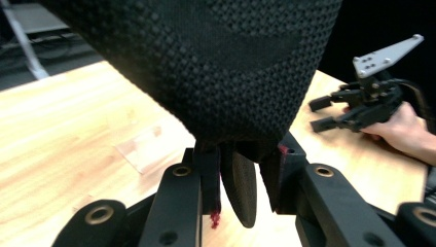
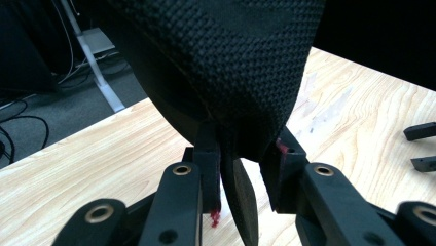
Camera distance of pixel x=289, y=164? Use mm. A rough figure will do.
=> 81 mm
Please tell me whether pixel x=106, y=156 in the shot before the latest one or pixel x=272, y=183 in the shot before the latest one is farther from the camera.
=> pixel x=106, y=156 in the shot before the latest one
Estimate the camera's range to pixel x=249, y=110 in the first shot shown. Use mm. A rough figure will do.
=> 62 mm
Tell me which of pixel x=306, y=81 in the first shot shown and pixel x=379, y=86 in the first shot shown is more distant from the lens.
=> pixel x=379, y=86 in the first shot shown
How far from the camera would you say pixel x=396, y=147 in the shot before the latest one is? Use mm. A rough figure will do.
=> 448 mm
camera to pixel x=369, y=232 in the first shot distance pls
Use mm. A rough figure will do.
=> 50 mm
